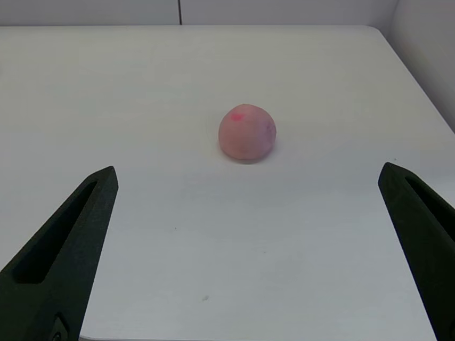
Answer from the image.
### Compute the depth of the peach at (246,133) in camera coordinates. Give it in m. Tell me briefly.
Around 0.35 metres.

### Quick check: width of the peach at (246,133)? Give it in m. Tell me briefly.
roughly 0.06 metres

